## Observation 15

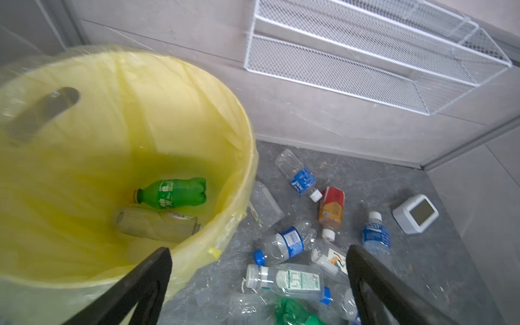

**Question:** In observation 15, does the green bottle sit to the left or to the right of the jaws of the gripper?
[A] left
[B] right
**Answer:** A

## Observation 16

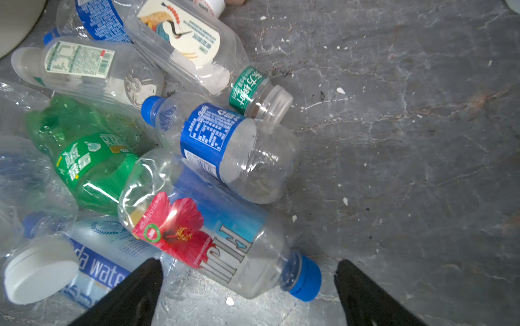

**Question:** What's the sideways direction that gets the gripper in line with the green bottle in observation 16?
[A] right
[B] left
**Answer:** B

